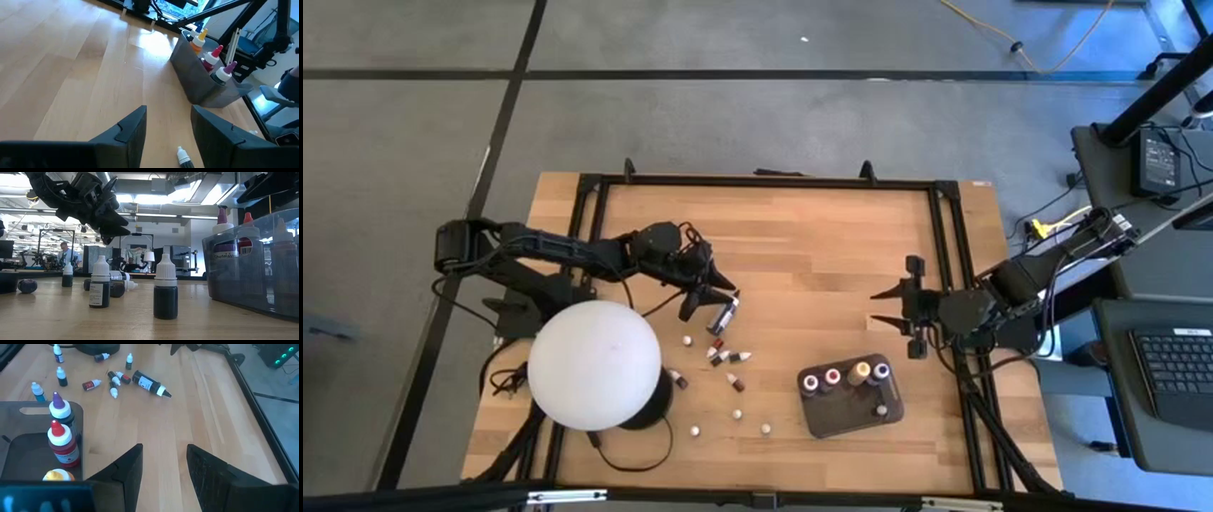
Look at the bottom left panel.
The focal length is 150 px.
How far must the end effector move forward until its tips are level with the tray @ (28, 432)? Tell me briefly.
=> The tray @ (28, 432): 168 millimeters.
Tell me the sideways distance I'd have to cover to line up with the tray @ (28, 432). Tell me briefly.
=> About 241 millimeters left.
